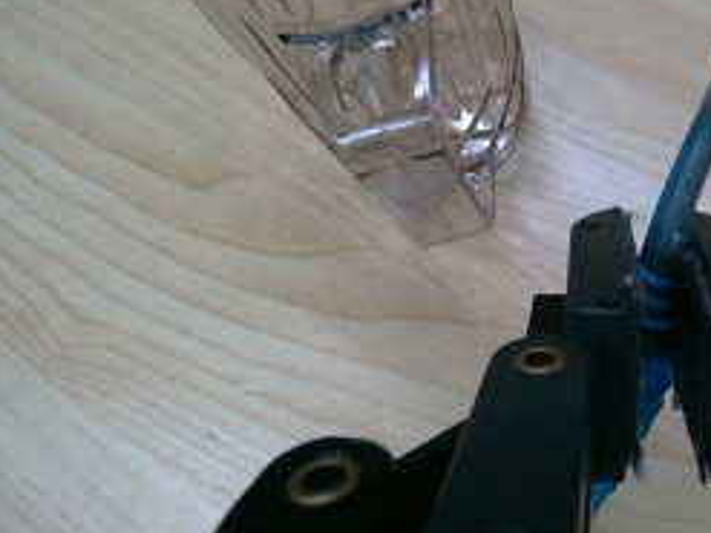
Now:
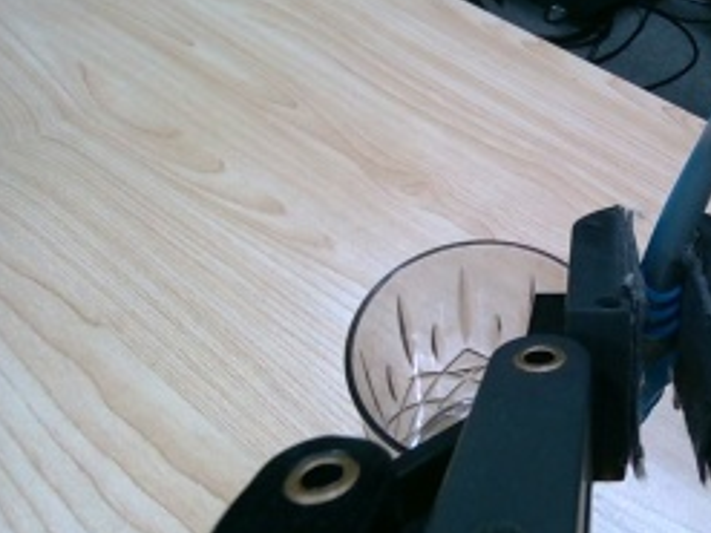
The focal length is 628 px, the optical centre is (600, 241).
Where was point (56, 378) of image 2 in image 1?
out of view
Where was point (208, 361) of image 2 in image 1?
[112, 42]
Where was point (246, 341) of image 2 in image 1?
[149, 17]
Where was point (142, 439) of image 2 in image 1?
[61, 125]
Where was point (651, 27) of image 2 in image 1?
out of view
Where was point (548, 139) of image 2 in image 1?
out of view
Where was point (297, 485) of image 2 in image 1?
on the gripper
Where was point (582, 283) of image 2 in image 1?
on the gripper
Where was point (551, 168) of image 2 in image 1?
out of view
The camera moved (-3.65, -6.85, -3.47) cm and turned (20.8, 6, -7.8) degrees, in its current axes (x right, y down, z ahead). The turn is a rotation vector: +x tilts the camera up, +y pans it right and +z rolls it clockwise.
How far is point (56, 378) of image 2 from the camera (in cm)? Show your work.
Match in image 1: out of view, so can't triangulate
Estimated depth ~ 25.6 cm
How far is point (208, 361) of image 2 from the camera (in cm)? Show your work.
Match in image 1: (112, 42)
Lens distortion: small
Without the rotation = (112, 42) rotated by (-20.8, -6, 7.8) degrees = (53, 200)
Disparity in y = 200 - 361 = -161 px
Pixels from centre = 200 - 241 = -41 px
Depth = (focal length * move down - pixels from centre * move ahead) / disparity = (628 * (-6.85) - (-41) * (-3.47)) / (-161) = (-4301.8 - 142.27) / (-161) = -4444.07 / (-161) = 27.6 cm
